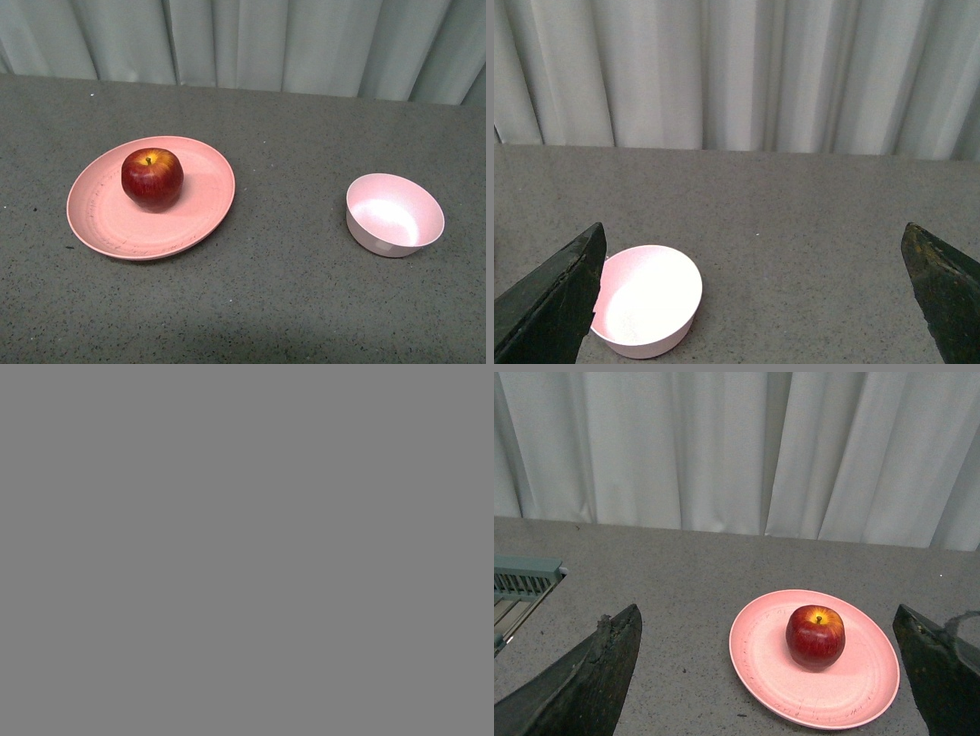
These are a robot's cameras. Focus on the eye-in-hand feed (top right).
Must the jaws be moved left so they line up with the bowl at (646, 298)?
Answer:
Yes
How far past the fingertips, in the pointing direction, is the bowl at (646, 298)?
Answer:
The axial distance from the jaws to the bowl at (646, 298) is 19.8 cm.
